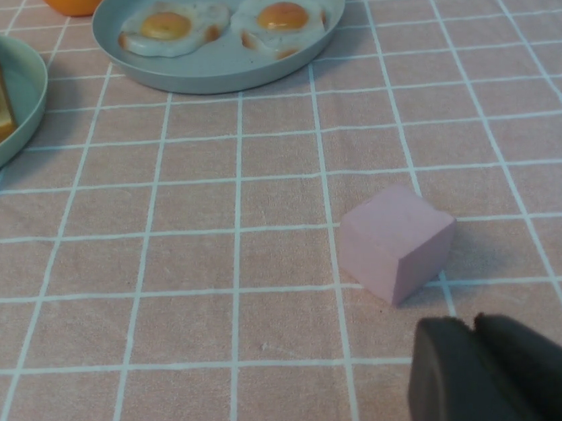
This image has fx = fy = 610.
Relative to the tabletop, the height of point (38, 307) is zero inches.
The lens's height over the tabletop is nine inches.
